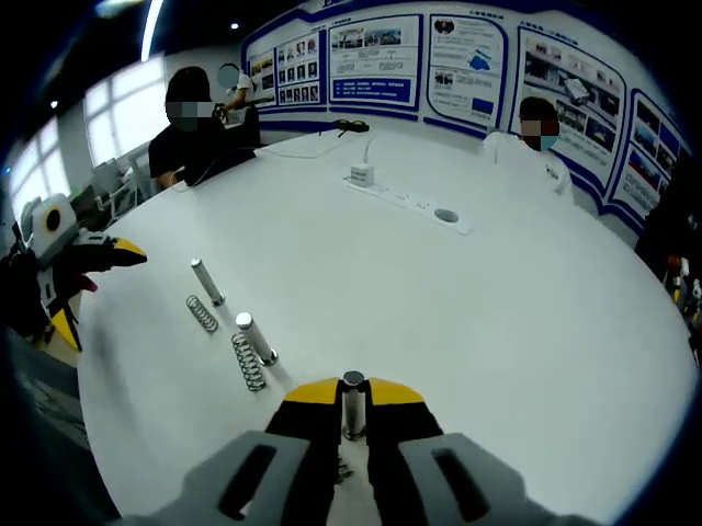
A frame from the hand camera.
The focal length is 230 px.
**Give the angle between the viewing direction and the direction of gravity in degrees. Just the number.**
48

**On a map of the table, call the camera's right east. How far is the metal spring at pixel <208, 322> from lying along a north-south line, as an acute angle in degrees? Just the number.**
56

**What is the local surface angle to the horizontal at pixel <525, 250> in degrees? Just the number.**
0

